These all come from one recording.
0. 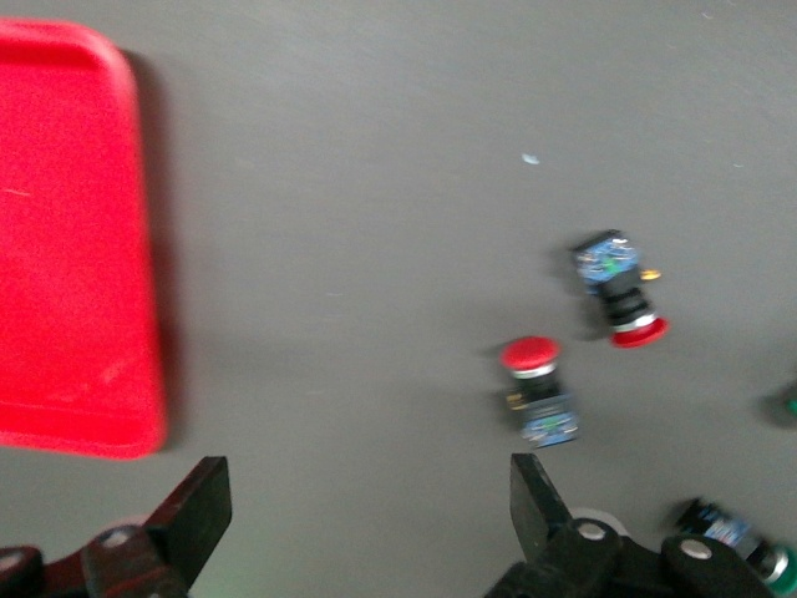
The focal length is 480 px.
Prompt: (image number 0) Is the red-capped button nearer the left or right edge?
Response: right

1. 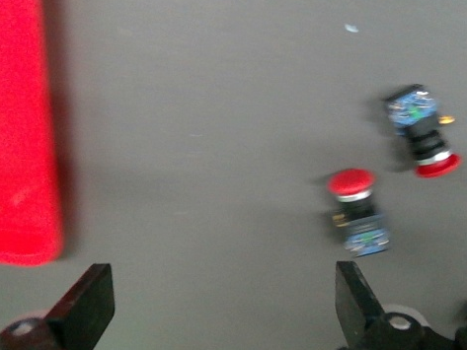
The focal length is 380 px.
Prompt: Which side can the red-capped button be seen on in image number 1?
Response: right

